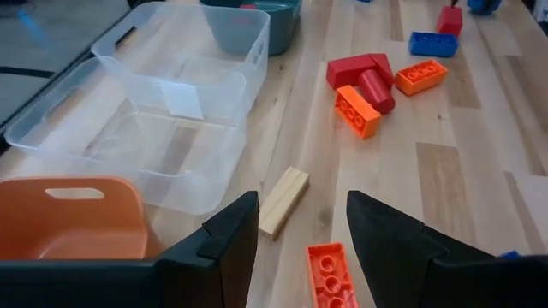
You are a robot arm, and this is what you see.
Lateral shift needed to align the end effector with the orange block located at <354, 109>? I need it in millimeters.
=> 84 right
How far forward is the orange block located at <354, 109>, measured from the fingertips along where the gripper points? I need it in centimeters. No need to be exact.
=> 24
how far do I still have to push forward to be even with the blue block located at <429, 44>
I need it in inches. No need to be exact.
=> 14
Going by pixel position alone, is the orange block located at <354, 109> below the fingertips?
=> Nope
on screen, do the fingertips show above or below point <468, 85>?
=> Below
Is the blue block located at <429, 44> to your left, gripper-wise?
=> Nope
